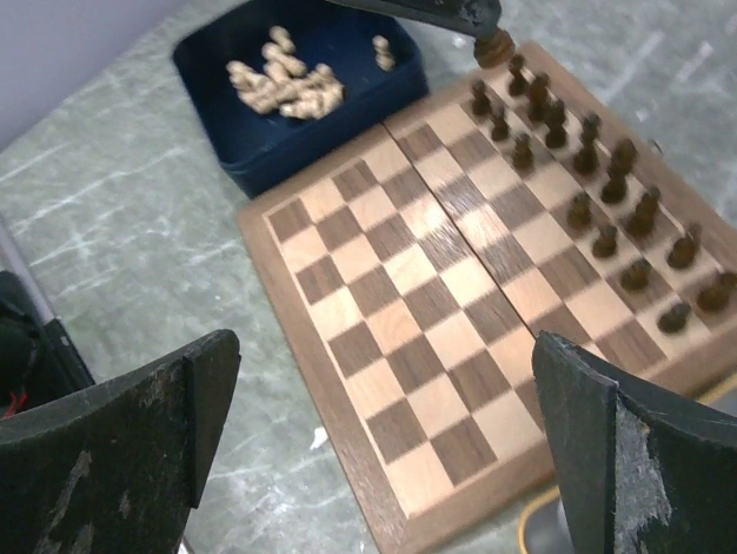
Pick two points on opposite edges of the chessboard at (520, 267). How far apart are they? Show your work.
Physical span: about 28.7 cm
Edges: (311, 392), (678, 175)
Apparent span = sqrt((678 - 311)^2 + (392 - 175)^2) = 426 px
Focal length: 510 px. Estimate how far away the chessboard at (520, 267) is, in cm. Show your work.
Depth = focal length * physical span / apparent span = 510 * 28.7 / 426 = 34.4 cm
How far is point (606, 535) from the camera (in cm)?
9.7
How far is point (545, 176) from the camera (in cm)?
36.6
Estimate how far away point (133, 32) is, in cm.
59.1
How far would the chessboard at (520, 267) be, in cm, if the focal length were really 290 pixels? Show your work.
Depth = focal length * physical span / apparent span = 290 * 28.7 / 426 = 19.5 cm
